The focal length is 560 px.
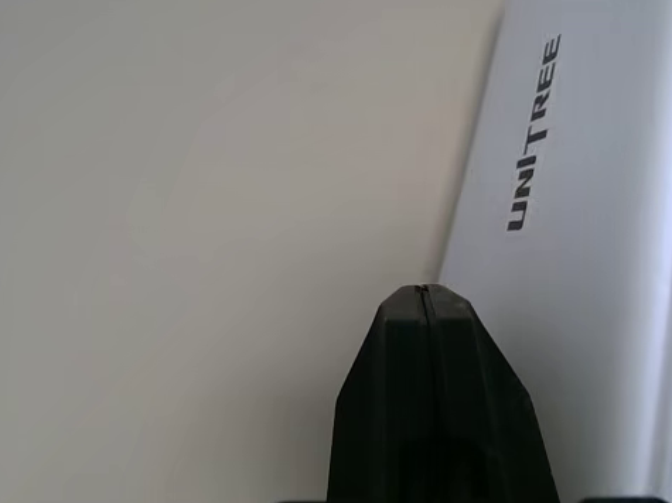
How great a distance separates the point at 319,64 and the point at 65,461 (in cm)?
17.6

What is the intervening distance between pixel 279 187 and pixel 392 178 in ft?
0.14

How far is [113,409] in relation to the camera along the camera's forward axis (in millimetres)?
196

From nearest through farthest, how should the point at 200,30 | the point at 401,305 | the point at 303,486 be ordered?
the point at 401,305 → the point at 303,486 → the point at 200,30

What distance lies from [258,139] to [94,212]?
0.07m

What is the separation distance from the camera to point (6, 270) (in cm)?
23.1

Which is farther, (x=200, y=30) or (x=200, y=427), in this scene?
(x=200, y=30)

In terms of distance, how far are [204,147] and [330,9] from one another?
0.264 feet

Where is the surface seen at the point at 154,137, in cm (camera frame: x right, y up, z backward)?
(-7.4, 4.7, -23.7)

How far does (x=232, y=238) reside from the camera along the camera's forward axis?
0.21 meters

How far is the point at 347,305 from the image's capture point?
18.7 centimetres

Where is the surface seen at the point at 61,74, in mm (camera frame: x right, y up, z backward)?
(-123, 80, -265)

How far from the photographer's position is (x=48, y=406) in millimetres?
203

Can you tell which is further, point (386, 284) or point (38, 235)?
point (38, 235)

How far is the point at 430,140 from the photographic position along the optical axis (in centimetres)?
20.4

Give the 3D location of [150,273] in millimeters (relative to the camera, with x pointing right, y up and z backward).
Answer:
(-68, -8, -212)

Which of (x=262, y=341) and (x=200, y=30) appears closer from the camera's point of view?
(x=262, y=341)

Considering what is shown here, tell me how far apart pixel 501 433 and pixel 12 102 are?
27.4 centimetres

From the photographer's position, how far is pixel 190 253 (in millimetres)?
211

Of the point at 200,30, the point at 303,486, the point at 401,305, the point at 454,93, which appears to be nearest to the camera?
the point at 401,305

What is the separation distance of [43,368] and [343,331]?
0.11 meters

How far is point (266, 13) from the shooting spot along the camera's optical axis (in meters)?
0.25

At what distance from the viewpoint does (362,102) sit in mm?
220
